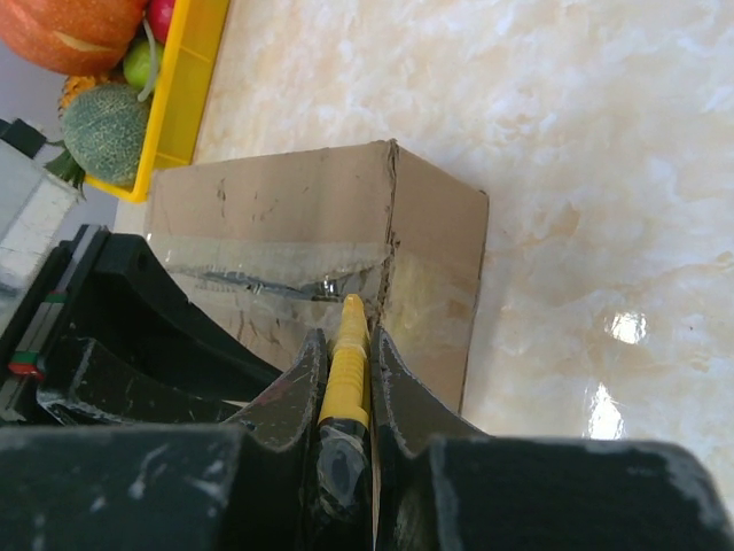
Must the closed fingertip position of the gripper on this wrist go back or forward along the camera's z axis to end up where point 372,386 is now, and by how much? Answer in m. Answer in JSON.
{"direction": "back", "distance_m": 0.048}

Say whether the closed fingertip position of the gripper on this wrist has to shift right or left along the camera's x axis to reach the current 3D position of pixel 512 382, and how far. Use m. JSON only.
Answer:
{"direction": "right", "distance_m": 0.093}

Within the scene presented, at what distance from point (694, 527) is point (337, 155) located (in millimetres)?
228

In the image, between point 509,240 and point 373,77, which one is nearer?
point 509,240

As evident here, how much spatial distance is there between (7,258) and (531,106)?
0.283m

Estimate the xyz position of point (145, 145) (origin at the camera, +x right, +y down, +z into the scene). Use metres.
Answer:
(-0.251, -0.152, 0.505)

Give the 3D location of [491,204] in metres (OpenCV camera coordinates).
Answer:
(0.082, -0.049, 0.297)

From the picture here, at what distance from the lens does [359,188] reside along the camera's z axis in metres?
0.229

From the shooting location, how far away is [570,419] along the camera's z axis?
0.253 meters

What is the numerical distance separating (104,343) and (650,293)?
0.259 meters

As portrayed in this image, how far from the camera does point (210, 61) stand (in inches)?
21.24

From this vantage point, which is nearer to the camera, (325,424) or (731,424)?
(325,424)

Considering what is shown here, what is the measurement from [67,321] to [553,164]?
0.859 feet

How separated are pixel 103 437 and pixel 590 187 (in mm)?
277

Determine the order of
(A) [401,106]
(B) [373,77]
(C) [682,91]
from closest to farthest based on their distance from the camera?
(C) [682,91] < (A) [401,106] < (B) [373,77]

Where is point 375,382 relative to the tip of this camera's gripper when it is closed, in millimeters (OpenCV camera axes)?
(6, 3, -49)

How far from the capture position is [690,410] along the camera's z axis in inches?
8.58

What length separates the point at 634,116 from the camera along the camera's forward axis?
0.810 ft

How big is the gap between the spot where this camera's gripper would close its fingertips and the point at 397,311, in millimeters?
83

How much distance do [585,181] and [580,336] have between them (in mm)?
90

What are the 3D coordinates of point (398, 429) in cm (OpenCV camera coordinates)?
(0.5, 2.4, 7.3)

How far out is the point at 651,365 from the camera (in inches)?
9.06

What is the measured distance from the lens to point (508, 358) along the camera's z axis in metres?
0.279

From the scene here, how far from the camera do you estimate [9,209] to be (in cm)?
10.4

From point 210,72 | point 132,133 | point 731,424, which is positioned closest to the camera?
point 731,424

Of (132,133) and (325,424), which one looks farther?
(132,133)

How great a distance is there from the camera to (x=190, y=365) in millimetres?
205
